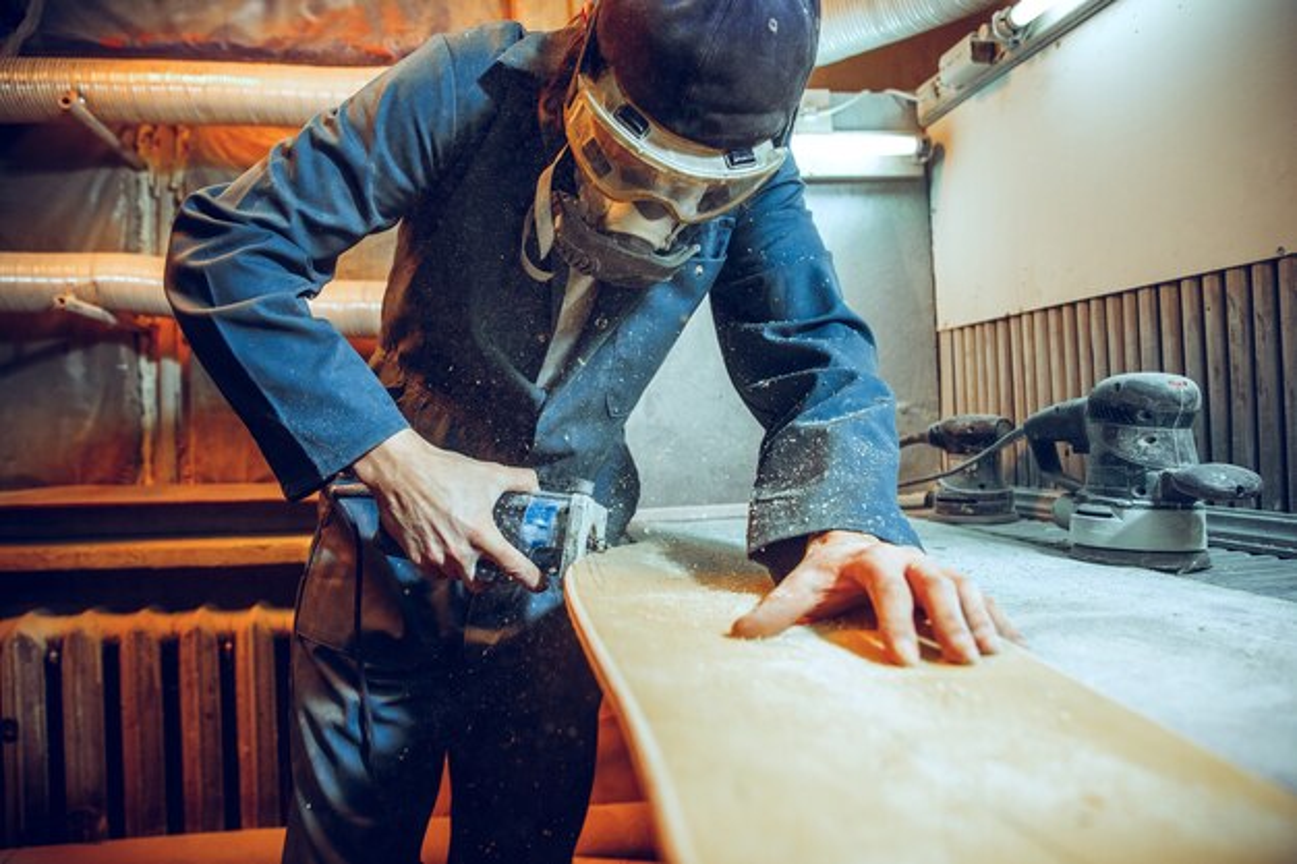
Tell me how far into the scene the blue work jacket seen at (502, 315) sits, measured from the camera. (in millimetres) Roughly 857 mm
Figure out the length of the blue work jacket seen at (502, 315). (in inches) Roughly 26.8 in
